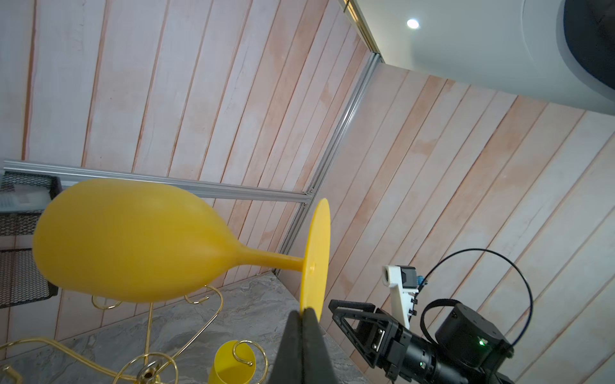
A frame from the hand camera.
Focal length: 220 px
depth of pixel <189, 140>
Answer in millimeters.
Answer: 502
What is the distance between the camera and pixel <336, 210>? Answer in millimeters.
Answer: 871
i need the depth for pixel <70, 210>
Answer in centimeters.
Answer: 13.6
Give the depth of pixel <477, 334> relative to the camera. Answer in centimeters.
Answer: 29.3
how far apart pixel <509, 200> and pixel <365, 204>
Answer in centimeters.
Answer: 40.0
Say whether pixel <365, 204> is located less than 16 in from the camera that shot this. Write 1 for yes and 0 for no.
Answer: 0
